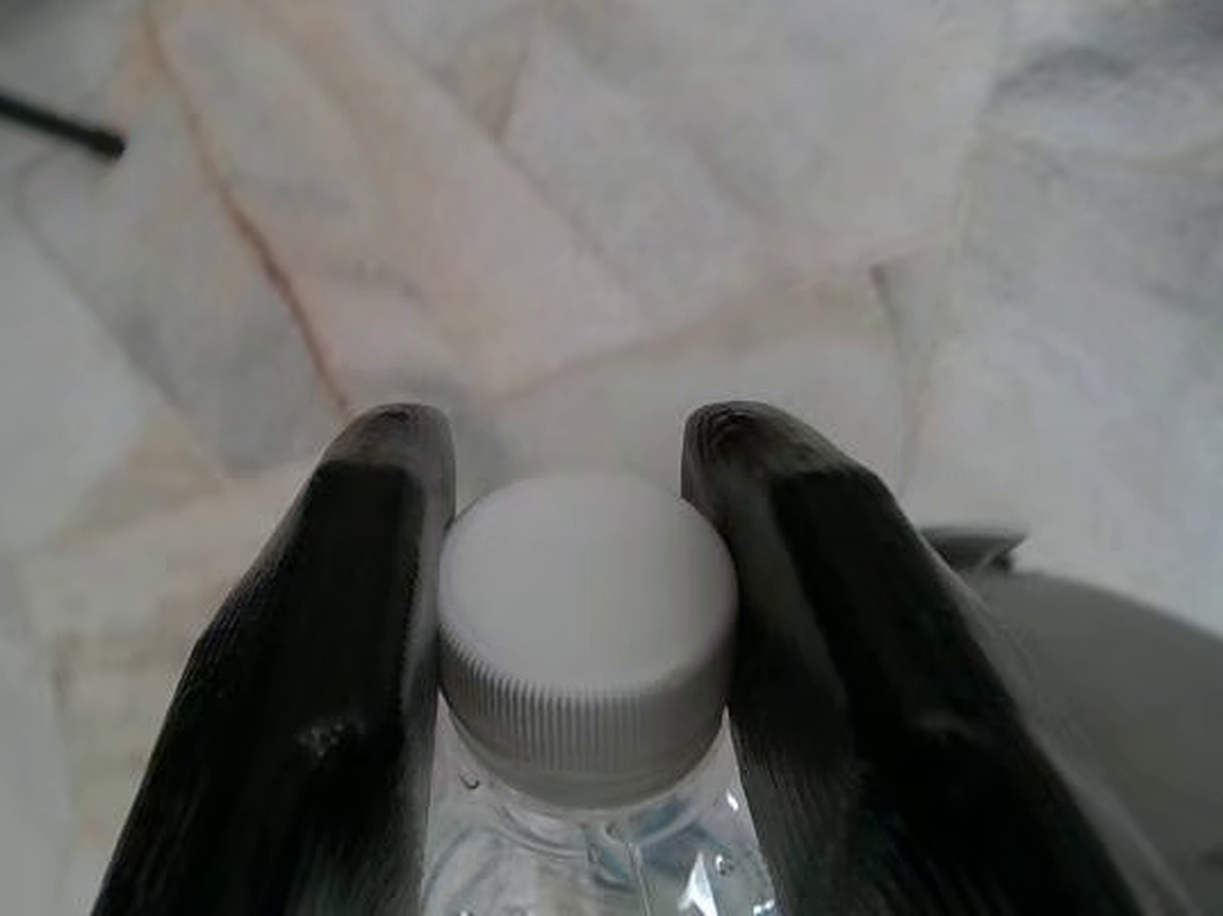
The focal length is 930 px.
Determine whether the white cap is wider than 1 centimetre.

Yes.

